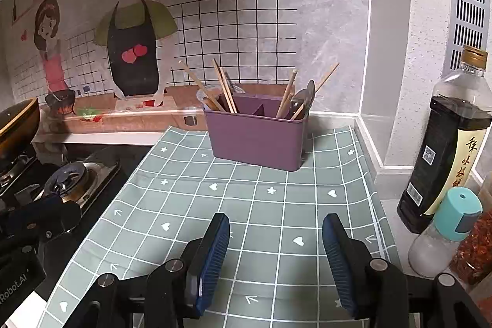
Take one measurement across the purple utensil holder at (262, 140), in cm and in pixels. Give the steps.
Physical size ~ 13.4 cm
Opposite edges: (248, 163), (259, 94)
Apparent size = sqrt((259 - 248)**2 + (163 - 94)**2) = 70 px
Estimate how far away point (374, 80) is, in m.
0.408
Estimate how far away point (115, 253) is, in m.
0.272
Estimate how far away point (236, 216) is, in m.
0.348
